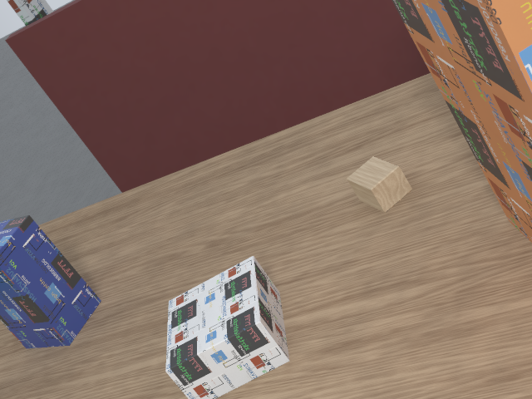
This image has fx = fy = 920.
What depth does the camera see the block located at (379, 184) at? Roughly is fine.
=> I'd say 84 centimeters.
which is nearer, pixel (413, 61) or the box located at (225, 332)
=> The box located at (225, 332) is closer to the camera.
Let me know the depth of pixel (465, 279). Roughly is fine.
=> 72 centimeters.
